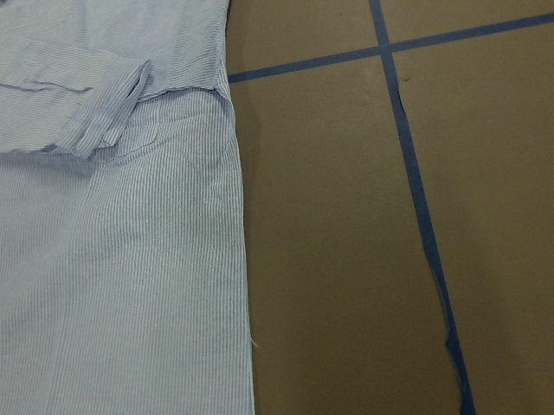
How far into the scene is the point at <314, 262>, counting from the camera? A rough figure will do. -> That's 31 centimeters.
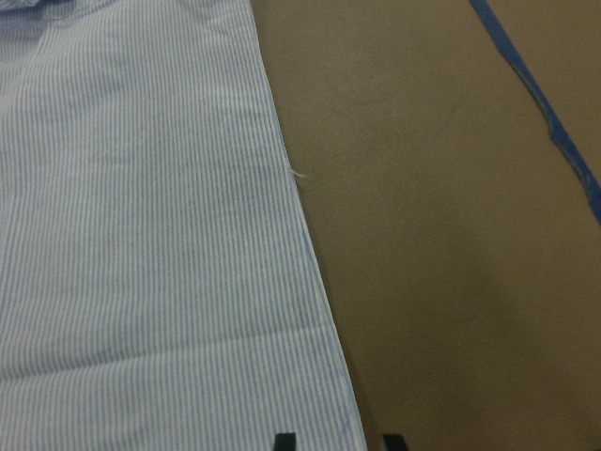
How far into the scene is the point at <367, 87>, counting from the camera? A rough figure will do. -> That's 25 centimeters.
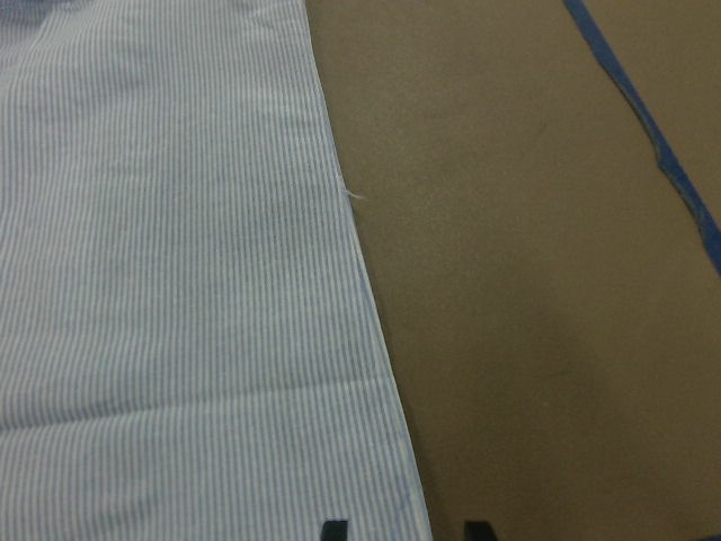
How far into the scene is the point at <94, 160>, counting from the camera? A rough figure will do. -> That's 24 centimeters.
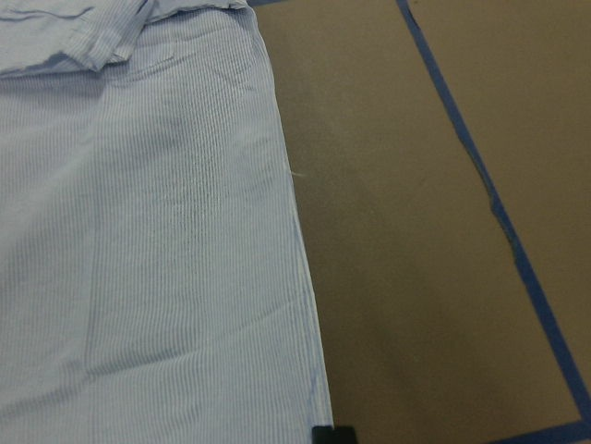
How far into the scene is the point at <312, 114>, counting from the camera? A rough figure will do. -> That's 34 centimeters.
